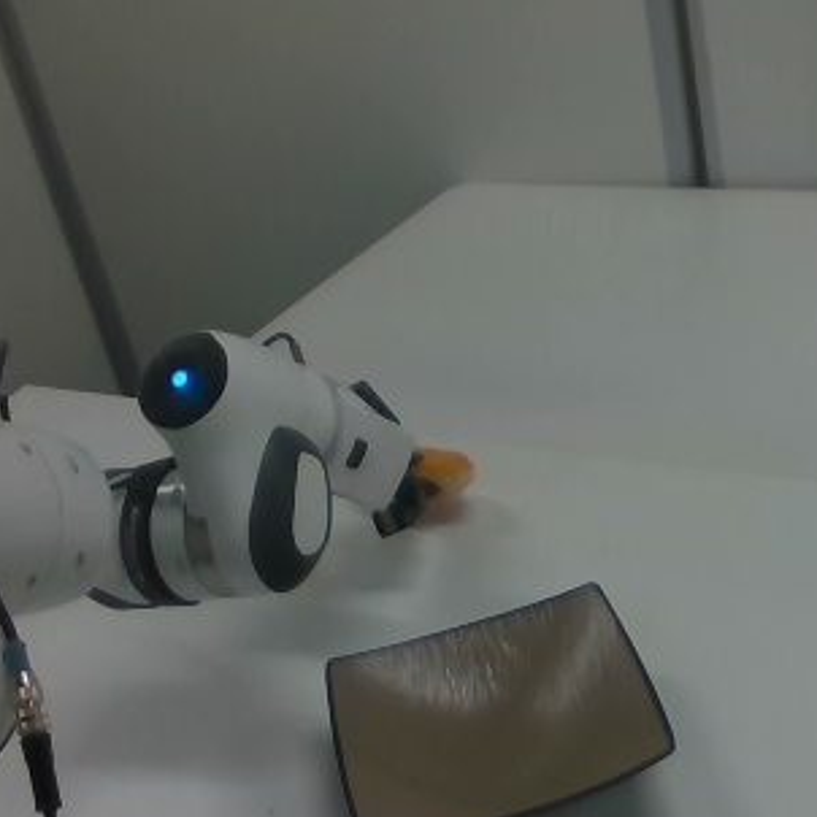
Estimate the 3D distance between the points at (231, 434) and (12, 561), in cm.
25.1
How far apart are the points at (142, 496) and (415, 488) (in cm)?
29.0
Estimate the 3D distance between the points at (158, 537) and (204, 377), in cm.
11.6
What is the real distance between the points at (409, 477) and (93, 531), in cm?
46.5
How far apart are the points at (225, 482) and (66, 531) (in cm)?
21.2
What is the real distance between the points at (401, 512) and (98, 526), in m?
0.43
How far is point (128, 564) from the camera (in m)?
1.12
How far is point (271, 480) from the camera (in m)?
1.09
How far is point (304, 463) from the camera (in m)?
1.11
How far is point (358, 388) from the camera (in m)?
1.34
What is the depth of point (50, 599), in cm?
89.2
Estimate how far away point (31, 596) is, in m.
0.89
